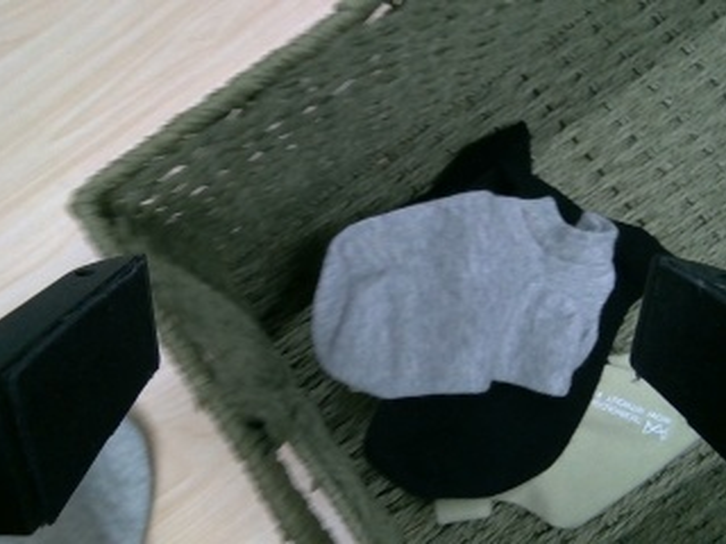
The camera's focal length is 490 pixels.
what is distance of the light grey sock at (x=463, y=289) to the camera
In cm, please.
The camera is 18.8 cm from the light grey sock at (x=463, y=289).
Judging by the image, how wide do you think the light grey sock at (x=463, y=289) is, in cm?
Just about 7.5 cm.
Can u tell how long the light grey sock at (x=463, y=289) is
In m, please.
Maybe 0.115 m.
